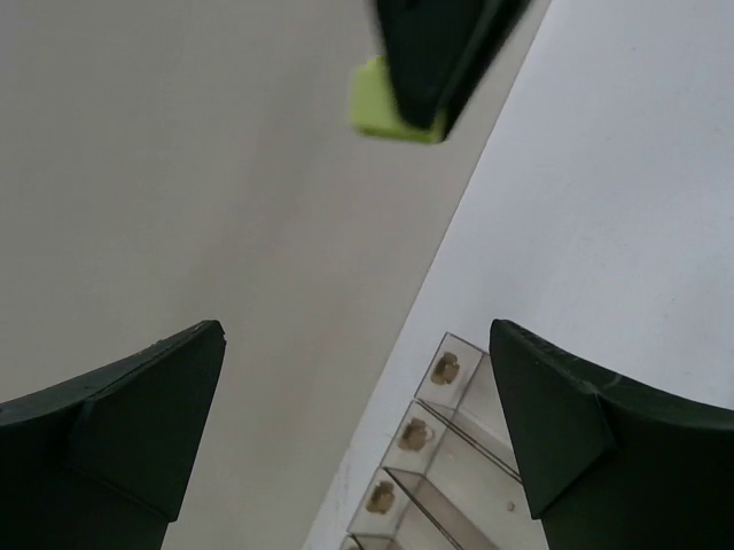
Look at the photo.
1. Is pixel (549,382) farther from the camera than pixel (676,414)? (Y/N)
Y
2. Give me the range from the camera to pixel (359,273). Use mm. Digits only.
568
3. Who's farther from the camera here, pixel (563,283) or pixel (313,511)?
pixel (313,511)
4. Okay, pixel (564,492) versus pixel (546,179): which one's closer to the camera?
pixel (564,492)
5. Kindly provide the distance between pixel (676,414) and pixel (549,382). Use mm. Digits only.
30
